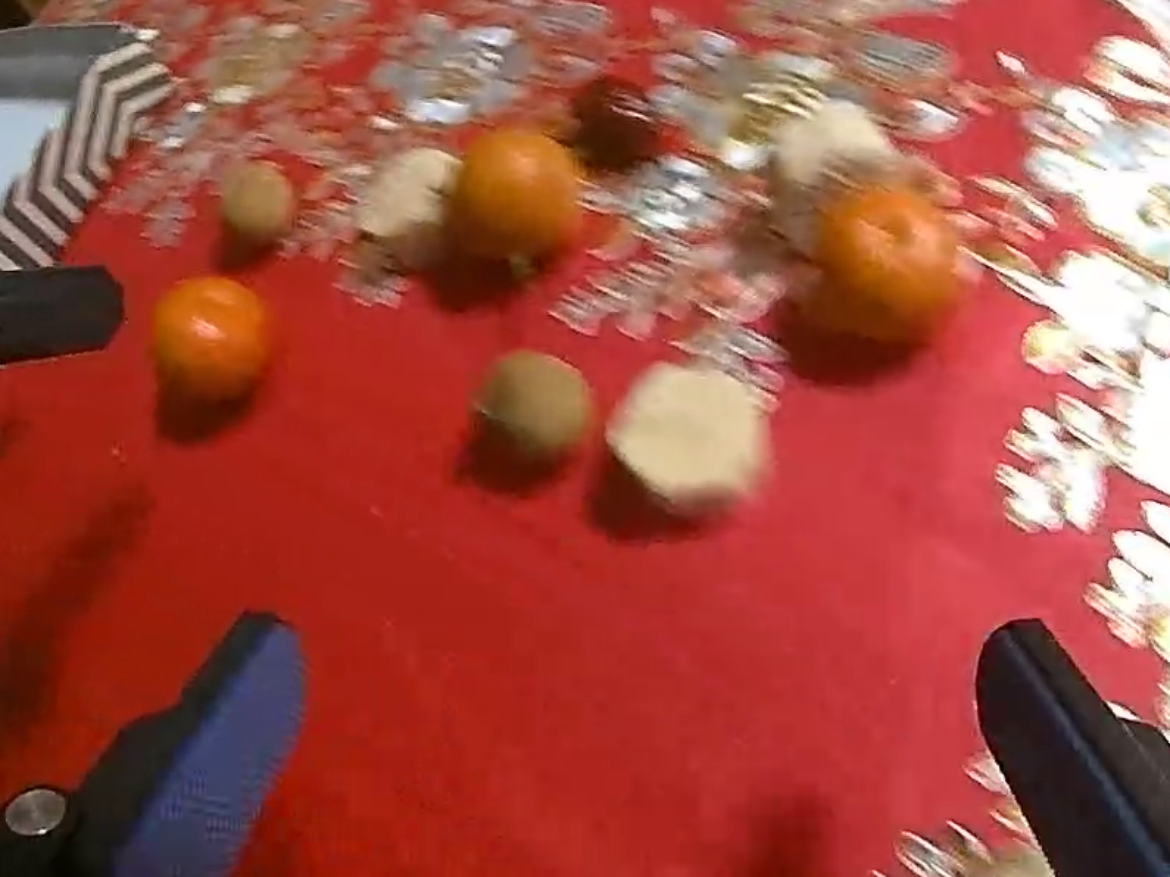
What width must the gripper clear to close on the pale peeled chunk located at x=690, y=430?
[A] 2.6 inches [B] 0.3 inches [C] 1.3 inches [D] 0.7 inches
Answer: C
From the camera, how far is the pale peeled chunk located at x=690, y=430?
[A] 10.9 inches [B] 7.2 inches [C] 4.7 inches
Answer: B
